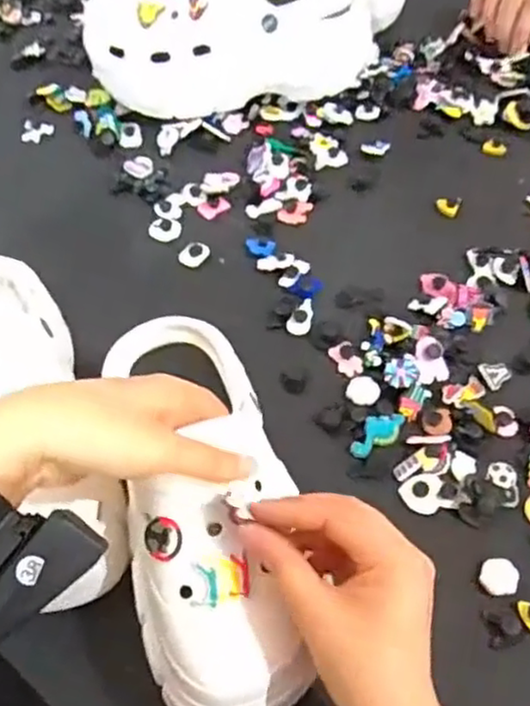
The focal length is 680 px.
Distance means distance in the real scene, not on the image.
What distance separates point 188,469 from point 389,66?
1.777ft

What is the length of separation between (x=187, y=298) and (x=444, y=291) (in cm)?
21.1

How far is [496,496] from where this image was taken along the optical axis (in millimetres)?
442

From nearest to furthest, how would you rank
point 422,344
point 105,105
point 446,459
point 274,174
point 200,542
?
point 200,542
point 446,459
point 422,344
point 274,174
point 105,105

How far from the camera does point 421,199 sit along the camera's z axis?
2.092 feet

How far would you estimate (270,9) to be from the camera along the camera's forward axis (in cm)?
64.1

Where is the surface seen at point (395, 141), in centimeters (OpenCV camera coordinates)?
(12.4, -19.6, 67.8)

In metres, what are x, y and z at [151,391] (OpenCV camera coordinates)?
(-0.055, 0.020, 0.331)

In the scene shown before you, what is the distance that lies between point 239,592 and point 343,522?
7.1 cm

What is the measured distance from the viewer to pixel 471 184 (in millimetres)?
643

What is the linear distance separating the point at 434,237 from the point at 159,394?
14.26 inches

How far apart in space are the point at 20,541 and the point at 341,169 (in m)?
0.475

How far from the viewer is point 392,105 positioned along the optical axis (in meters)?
0.705

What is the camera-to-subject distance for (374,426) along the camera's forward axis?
486 millimetres

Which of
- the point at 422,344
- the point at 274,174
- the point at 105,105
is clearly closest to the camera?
the point at 422,344

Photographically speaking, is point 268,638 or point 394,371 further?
point 394,371

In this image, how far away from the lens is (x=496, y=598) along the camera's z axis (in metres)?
0.407

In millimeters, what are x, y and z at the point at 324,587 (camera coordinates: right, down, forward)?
(28, 111, 308)

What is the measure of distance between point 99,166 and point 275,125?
6.94 inches

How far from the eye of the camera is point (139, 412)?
32.2 centimetres

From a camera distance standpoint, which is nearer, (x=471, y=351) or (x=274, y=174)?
(x=471, y=351)

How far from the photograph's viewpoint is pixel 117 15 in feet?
2.177

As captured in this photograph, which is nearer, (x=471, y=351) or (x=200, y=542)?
(x=200, y=542)
